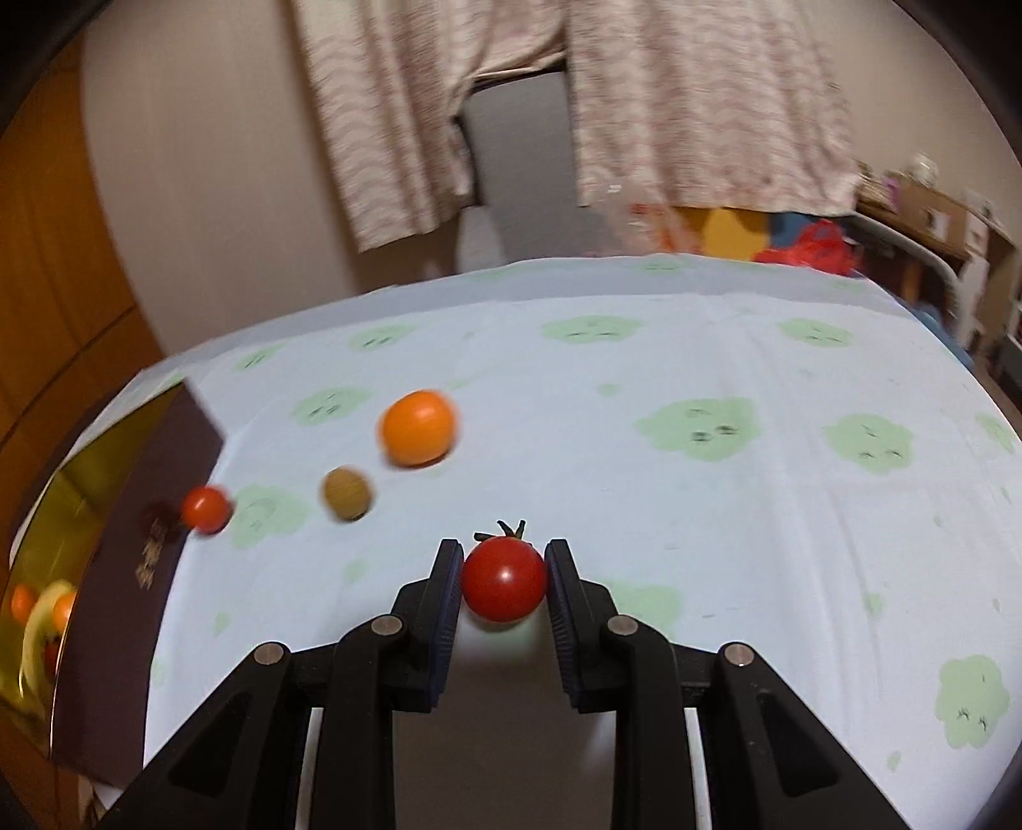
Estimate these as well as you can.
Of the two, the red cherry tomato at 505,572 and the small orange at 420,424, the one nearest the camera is the red cherry tomato.
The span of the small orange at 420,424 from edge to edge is 0.040 metres.
